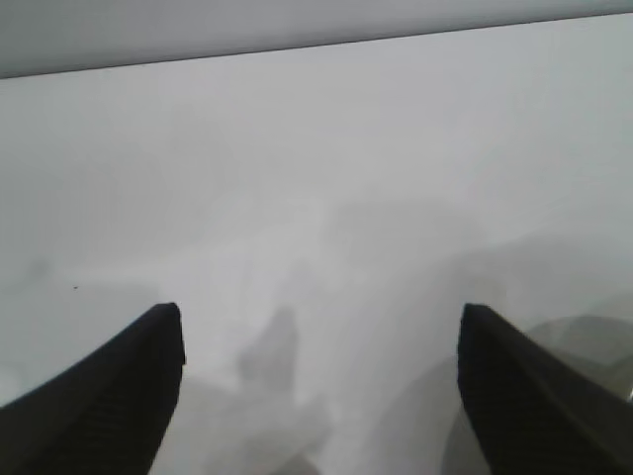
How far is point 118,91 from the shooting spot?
28.2 centimetres

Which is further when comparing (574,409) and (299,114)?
(299,114)

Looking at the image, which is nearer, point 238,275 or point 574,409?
point 574,409

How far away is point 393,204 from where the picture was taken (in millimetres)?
310

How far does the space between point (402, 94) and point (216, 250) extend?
16.1 cm

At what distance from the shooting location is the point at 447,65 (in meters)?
0.355

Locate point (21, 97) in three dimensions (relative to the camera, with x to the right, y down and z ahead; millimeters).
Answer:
(-156, -65, 266)

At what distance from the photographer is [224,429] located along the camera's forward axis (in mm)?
248

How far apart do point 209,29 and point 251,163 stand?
0.269 ft

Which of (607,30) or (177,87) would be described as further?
(607,30)

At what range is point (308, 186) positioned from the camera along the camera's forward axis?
0.977 feet

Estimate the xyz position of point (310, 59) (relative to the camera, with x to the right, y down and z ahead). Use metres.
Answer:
(-0.008, -0.104, 0.323)

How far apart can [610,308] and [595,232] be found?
51mm

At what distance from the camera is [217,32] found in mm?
301

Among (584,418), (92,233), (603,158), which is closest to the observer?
(584,418)

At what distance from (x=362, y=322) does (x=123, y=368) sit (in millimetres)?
204

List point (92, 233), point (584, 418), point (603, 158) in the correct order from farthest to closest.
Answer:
point (603, 158), point (92, 233), point (584, 418)

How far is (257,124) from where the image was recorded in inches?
11.81

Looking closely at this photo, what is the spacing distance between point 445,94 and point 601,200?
0.433 ft

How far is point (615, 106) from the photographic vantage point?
38.9cm

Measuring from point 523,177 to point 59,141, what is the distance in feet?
0.926

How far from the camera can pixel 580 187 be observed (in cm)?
35.5

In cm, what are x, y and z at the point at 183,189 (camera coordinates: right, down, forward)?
(-7.5, -1.9, 27.6)
